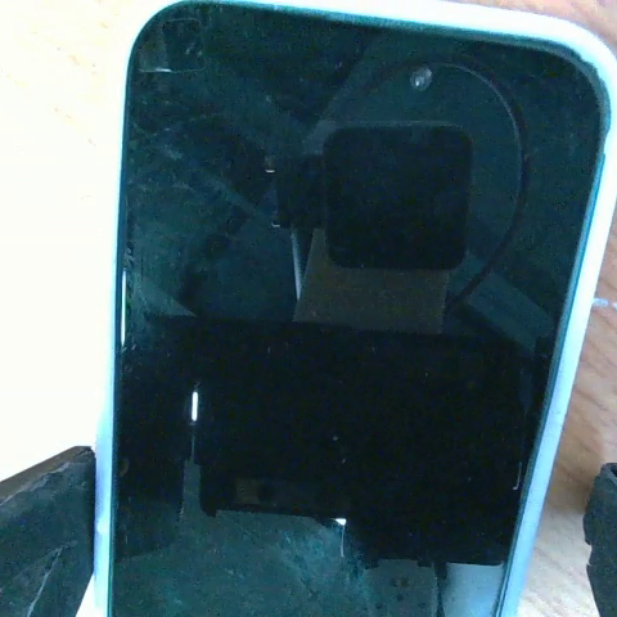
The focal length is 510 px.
To line the gripper up with the phone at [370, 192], it needs to move 0.3 centimeters right.
In the camera picture, the vertical way to aim at the phone is up.
